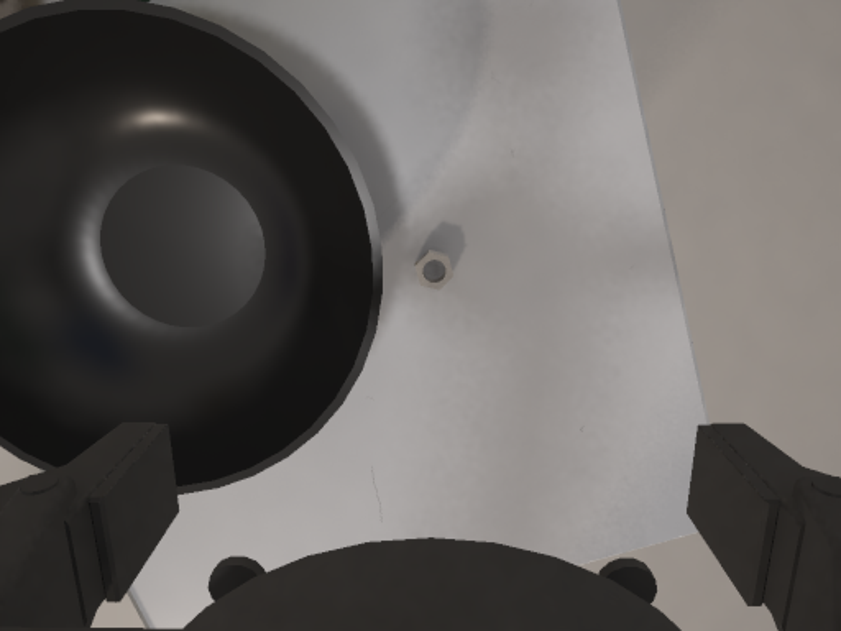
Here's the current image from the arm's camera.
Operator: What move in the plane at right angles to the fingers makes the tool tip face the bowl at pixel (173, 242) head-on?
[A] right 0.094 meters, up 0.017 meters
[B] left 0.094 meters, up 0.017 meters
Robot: [B]
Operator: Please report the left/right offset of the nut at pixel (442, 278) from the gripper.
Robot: Right 0.004 meters.
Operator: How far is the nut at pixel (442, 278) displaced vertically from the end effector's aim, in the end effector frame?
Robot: Up 0.004 meters.
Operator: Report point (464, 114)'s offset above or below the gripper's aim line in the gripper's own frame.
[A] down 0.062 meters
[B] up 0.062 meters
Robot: [B]
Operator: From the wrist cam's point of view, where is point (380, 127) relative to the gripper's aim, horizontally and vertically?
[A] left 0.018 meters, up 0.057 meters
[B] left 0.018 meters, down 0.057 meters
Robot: [A]
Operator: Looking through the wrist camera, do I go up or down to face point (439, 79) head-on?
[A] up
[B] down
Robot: [A]
